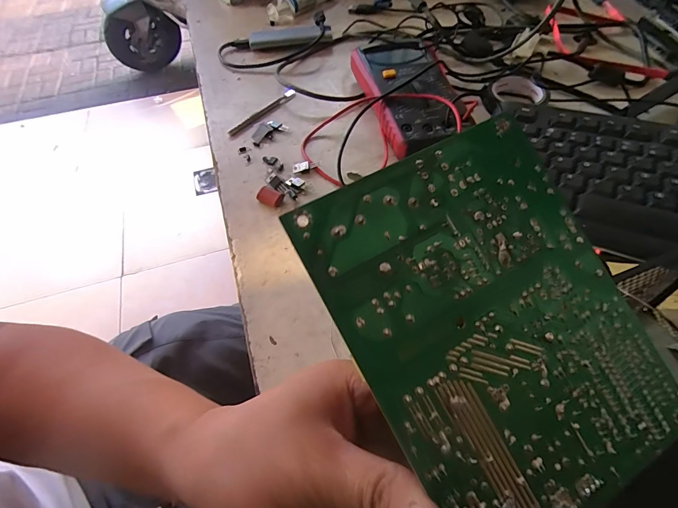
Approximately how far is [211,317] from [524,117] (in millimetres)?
468

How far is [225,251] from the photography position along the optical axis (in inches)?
46.29

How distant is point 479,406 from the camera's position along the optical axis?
0.408 feet

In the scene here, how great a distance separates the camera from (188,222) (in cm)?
122.4

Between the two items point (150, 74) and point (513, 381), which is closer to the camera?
point (513, 381)

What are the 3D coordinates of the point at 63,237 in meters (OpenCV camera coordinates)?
(-1.152, -0.071, 1.486)

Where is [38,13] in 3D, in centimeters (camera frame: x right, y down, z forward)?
(-146.6, -117.4, 173.3)

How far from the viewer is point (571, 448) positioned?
5.01 inches

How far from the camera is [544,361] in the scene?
0.433 feet

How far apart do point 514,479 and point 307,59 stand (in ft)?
1.468

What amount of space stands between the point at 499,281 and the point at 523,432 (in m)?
0.053

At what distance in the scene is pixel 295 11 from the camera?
1.583 feet

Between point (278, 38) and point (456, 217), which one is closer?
point (456, 217)

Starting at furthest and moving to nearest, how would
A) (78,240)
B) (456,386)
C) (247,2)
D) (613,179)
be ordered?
(78,240) → (247,2) → (613,179) → (456,386)

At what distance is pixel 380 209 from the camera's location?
0.130 metres

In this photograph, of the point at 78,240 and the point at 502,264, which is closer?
the point at 502,264

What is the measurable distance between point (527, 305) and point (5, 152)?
1837mm

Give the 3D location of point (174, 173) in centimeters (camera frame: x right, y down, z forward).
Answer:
(-64.7, -31.7, 139.5)

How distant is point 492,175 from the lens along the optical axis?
0.143 meters

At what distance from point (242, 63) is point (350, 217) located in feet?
1.241

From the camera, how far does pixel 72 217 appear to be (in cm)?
146.7

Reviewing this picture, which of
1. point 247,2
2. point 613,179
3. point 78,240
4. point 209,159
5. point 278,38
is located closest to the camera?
point 613,179

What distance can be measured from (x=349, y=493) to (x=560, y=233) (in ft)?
0.419
